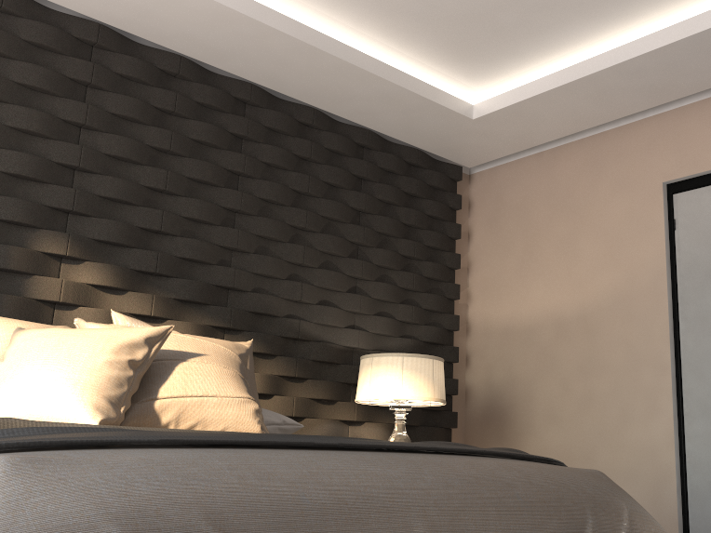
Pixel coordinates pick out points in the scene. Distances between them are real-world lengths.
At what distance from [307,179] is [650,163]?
6.21 feet

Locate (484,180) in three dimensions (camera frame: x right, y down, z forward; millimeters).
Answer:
(857, -571, 5386)

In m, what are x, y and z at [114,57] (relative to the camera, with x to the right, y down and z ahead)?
(-1.10, -0.97, 3.94)

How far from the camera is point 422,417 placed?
15.8 feet

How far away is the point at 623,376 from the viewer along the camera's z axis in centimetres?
426

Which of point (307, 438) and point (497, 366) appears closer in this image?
point (307, 438)

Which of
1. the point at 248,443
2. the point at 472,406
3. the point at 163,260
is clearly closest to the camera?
the point at 248,443

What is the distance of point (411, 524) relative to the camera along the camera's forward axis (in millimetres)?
1758

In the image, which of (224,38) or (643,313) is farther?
(643,313)

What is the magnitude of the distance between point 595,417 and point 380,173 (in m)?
1.88

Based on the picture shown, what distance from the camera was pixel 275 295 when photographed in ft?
14.1

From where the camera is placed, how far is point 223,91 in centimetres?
426

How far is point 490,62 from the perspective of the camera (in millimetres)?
4340

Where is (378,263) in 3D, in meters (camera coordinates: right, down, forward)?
(0.13, -0.02, 4.76)

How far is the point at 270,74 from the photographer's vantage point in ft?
14.1

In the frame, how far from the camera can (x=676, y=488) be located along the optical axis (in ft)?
12.8

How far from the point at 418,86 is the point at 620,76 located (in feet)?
3.50

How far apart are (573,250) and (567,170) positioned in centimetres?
51

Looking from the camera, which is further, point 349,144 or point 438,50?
point 349,144

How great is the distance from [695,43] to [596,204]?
1209 millimetres

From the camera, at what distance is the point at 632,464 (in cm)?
412

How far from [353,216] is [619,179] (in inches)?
60.4

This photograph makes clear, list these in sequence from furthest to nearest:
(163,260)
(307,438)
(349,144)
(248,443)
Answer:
1. (349,144)
2. (163,260)
3. (307,438)
4. (248,443)
